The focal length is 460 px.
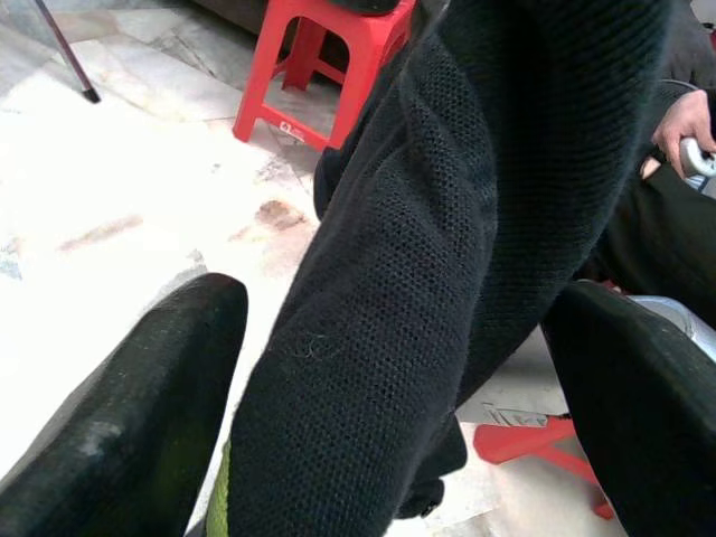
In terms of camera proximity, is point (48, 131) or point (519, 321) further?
point (48, 131)

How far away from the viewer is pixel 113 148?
101.6cm

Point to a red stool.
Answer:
(326, 57)

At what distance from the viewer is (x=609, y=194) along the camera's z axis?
0.074m

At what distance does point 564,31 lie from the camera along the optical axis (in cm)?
6.5

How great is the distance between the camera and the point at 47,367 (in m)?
0.737

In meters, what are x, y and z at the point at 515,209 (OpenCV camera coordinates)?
(0.027, -0.011, 0.080)

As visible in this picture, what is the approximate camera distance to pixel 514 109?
75mm

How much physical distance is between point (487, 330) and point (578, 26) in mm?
55

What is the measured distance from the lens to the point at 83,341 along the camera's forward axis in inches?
30.67

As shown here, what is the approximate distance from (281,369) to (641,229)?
0.666m

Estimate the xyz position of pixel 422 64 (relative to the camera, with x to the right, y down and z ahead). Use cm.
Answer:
(1.0, -3.5, 7.5)

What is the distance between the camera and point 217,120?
3.905ft

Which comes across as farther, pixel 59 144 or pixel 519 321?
pixel 59 144

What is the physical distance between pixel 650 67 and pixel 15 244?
103.0 centimetres

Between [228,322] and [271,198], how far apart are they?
106.9 centimetres

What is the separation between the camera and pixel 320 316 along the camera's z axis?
0.069 m

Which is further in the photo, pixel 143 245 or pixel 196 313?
pixel 143 245
